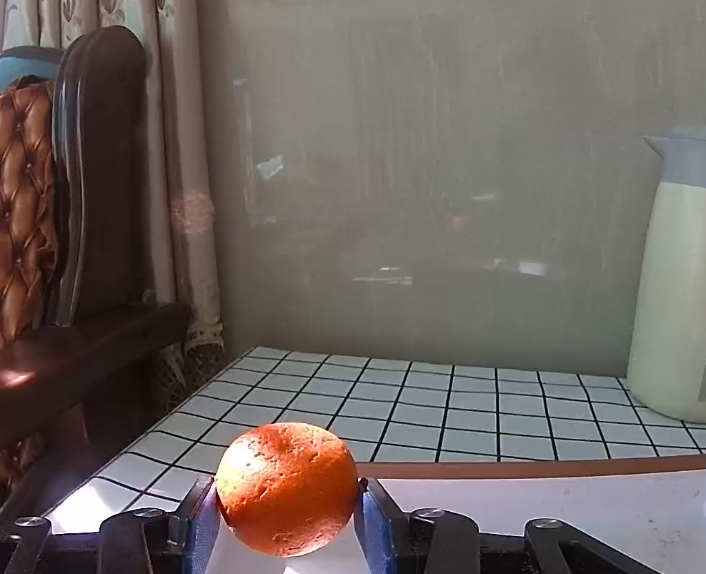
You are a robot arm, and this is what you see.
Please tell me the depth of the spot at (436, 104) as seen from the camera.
22.6 inches
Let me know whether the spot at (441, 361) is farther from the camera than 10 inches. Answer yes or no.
Yes
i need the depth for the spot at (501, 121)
22.1 inches
